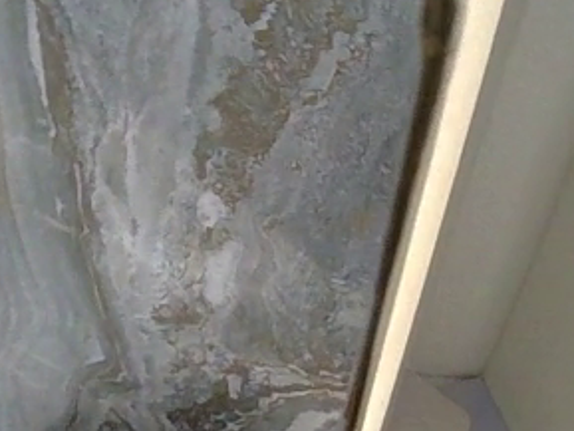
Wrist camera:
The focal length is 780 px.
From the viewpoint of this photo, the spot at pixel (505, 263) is 249 mm away.
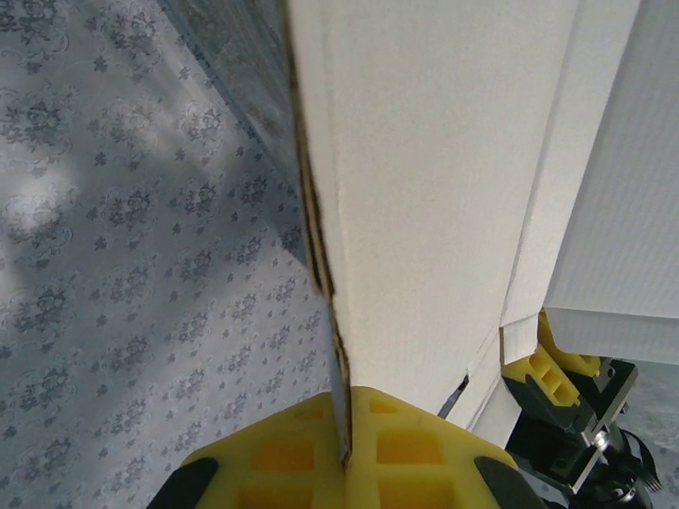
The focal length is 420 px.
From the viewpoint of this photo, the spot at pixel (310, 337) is 785 mm away.
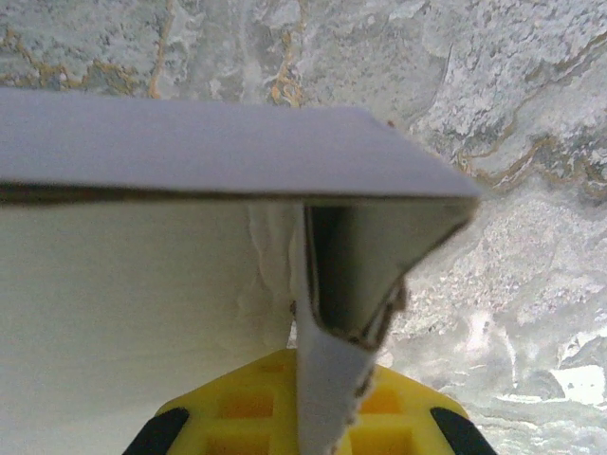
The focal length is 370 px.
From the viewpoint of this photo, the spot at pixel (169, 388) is 123 mm away.
